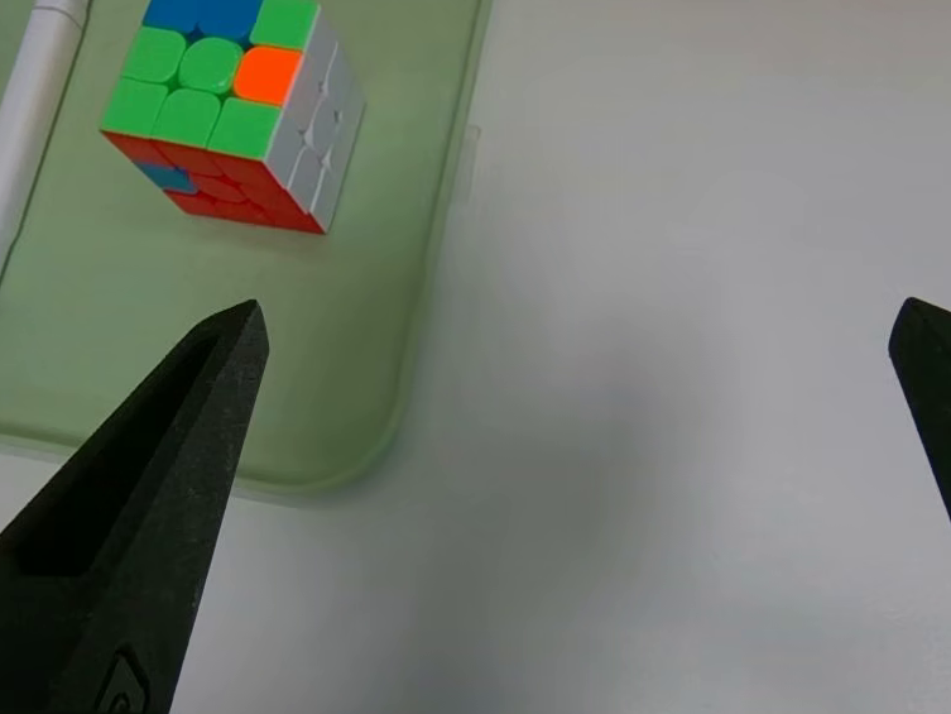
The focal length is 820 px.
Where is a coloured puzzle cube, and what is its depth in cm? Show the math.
Position in the image: (238, 99)
Endpoints: (123, 71), (354, 136)
Apparent size = sqrt((354 - 123)^2 + (136 - 71)^2) = 240 px
Physical size ≈ 7.5 cm
Distance = focal length * physical size / apparent size = 820 * 7.5 / 240 = 25.6 cm
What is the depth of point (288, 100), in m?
0.24
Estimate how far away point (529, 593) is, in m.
0.25
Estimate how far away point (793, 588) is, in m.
0.24
